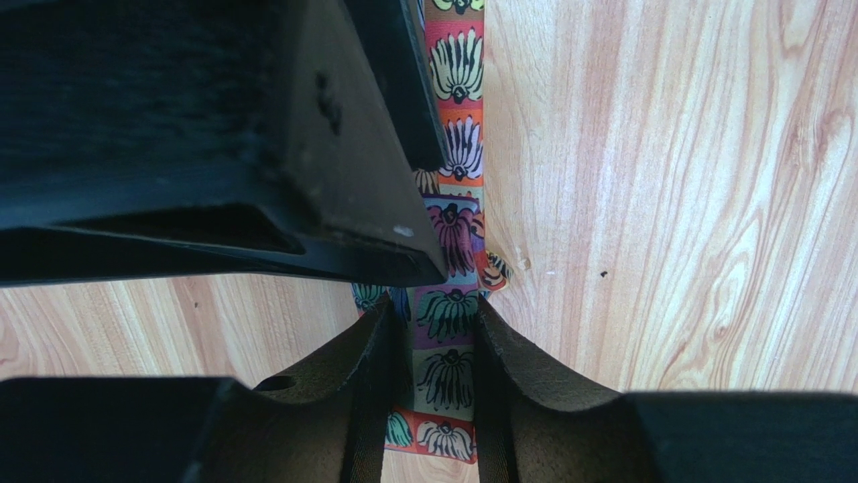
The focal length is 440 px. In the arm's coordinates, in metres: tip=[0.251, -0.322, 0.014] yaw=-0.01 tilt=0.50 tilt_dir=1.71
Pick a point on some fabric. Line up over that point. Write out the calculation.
Fabric: at (430, 420)
Spot straight below the gripper: (432, 301)
Error right in the picture ≈ 0.002 m
Error up in the picture ≈ -0.025 m
Picture right, in the arm's axes = (cos(yaw), sin(yaw)) = (cos(-0.01), sin(-0.01)) = (1.000, -0.010)
Picture up, in the arm's axes = (-sin(yaw), cos(yaw)) = (0.010, 1.000)
Move = error right × picture right + error up × picture up = 0.002 × (1.000, -0.010) + (-0.025) × (0.010, 1.000) = (0.002, -0.025) m
Goal = tip + move = (0.251, -0.322) + (0.002, -0.025) = (0.253, -0.347) m
Length of the move = √(0.002² + (-0.025)²) = 0.025 m
Lined up before the move (within 0.02 m)? 0.025 ≥ 0.02, so no
